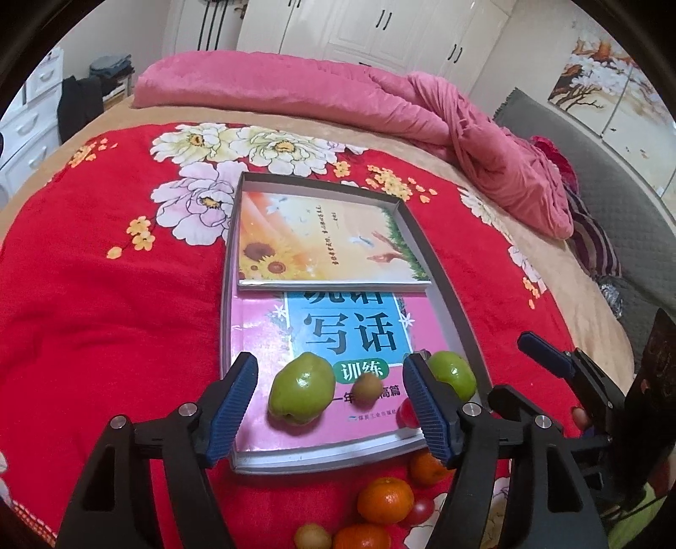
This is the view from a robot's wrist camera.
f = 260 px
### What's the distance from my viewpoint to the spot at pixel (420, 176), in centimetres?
about 45.7 cm

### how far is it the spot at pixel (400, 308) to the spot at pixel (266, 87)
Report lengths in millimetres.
about 597 mm

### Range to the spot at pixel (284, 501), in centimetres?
about 13.2 cm

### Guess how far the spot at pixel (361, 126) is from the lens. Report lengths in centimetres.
about 59.4 cm

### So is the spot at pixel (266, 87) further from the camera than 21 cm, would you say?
yes

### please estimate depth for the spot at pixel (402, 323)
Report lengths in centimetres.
about 25.2 cm

